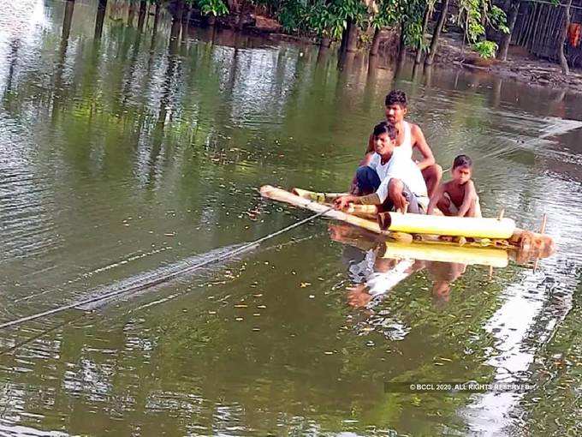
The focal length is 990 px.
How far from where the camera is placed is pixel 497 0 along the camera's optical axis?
108 feet

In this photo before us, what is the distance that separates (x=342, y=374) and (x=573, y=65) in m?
27.9

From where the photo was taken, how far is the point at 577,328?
632 cm

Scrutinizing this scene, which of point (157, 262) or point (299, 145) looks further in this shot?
point (299, 145)

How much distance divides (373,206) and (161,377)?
387 centimetres

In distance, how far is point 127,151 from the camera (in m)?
9.39

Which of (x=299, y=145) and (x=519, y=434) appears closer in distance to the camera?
(x=519, y=434)

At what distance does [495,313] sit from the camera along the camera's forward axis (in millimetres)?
6359

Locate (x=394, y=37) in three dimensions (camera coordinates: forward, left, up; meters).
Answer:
(31.17, -3.27, 5.70)

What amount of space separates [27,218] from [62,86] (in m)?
6.09

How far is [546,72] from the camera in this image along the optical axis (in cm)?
2878

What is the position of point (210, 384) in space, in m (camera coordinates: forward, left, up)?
(4.66, 0.38, -0.78)

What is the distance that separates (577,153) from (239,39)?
14621 mm

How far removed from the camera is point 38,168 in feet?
26.7

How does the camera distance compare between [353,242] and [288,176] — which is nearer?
[353,242]

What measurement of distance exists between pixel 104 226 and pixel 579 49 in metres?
26.7

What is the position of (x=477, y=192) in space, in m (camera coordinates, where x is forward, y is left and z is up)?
(10.15, -1.91, 0.27)

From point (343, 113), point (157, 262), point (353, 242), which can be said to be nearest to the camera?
point (157, 262)

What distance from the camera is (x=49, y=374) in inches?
177

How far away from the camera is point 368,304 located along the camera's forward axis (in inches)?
243

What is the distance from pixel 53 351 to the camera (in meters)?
4.74

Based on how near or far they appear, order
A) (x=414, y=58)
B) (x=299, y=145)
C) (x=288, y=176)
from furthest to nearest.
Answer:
(x=414, y=58), (x=299, y=145), (x=288, y=176)

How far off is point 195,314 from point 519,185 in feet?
20.5
